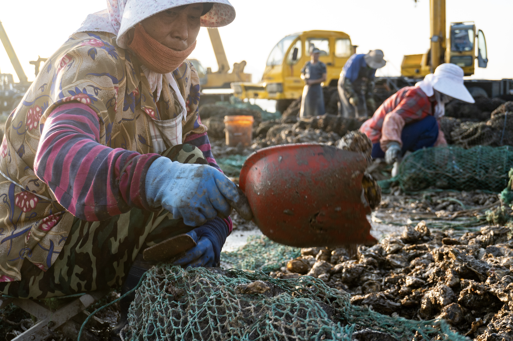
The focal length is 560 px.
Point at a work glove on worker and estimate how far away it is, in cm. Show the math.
Position in the image: (193, 192)
Opposite edges: (146, 179), (250, 207)
Size in the image = sqrt((250 - 146)^2 + (207 - 179)^2) = 108 px
Physical size: about 19.6 cm
Distance = focal length * physical size / size in the image = 560 * 19.6 / 108 = 101.6 cm
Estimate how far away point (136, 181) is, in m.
1.020
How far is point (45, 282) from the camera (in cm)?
123.7
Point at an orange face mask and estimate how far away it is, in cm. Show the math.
Position in the image: (157, 52)
Opposite edges: (132, 40), (181, 63)
Size in the image = sqrt((181 - 132)^2 + (63 - 40)^2) = 54 px
Physical size: about 12.3 cm
Distance = focal length * physical size / size in the image = 560 * 12.3 / 54 = 127.6 cm
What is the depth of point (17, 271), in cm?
120.7
